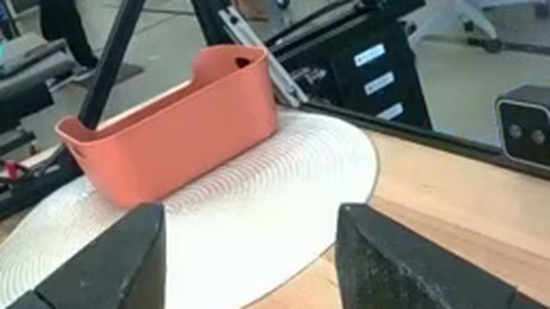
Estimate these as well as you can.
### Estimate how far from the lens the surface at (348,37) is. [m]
The range from the camera to the surface at (348,37) is 0.885 m.

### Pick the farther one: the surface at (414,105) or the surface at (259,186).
Ranking the surface at (414,105) and the surface at (259,186) by depth, the farther comes out as the surface at (414,105).

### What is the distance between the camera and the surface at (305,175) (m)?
The estimated depth of the surface at (305,175) from the camera is 0.580 m.

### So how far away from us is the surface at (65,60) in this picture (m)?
From where the picture was taken, the surface at (65,60) is about 1.118 m away.

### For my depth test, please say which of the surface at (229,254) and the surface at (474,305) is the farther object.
Comparing the surface at (474,305) and the surface at (229,254), the more distant object is the surface at (229,254).

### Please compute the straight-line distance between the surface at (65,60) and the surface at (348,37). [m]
Measured point to point, the surface at (65,60) and the surface at (348,37) are 0.500 m apart.

